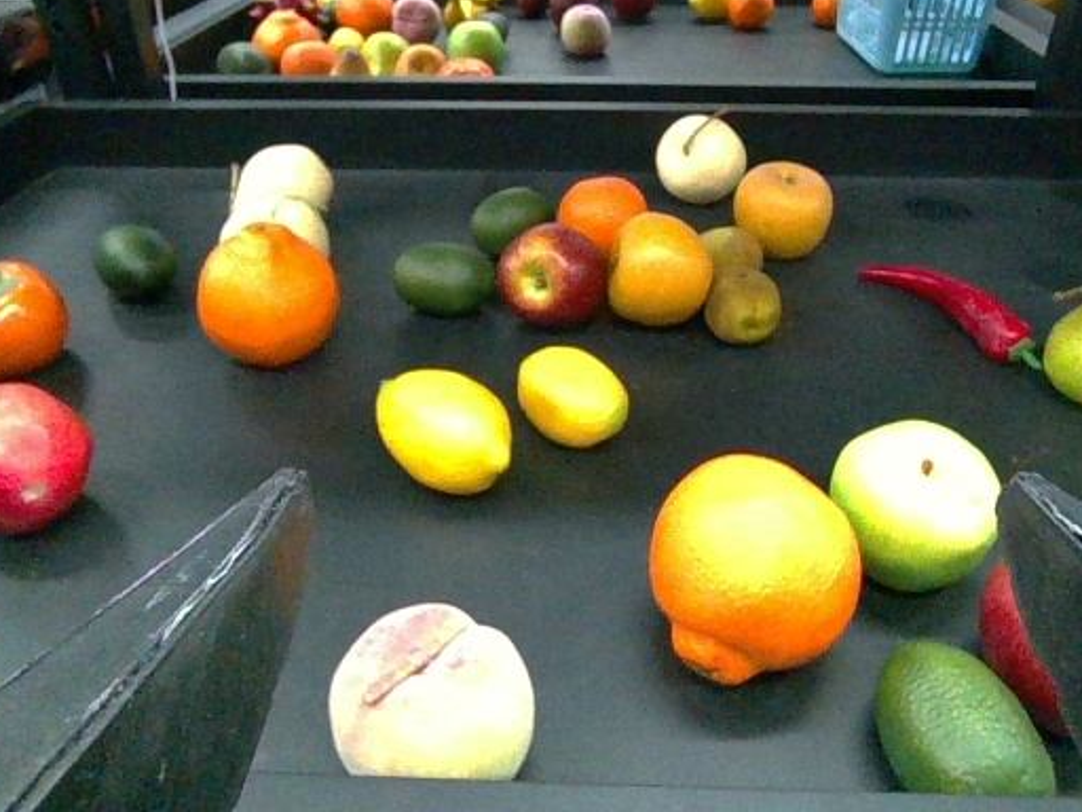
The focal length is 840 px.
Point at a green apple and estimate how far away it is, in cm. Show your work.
Location: (918, 504)
Opposite edges: (885, 425), (957, 580)
Span in the image = sqrt((957 - 885)^2 + (580 - 425)^2) = 171 px
Real span ≈ 8.6 cm
Distance from the camera = focal length * real span / span in the image = 840 * 8.6 / 171 = 42.2 cm
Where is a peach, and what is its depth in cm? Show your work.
Location: (432, 694)
Opposite edges: (330, 687), (533, 694)
Span in the image = sqrt((533 - 330)^2 + (694 - 687)^2) = 203 px
Real span ≈ 8.0 cm
Distance from the camera = focal length * real span / span in the image = 840 * 8.0 / 203 = 33.1 cm
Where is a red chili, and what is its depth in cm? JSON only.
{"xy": [947, 307], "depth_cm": 68.9}
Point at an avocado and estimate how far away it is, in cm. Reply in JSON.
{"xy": [964, 724], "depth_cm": 32.1}
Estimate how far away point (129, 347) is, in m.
0.648
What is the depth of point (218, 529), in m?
0.085
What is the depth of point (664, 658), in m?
0.407
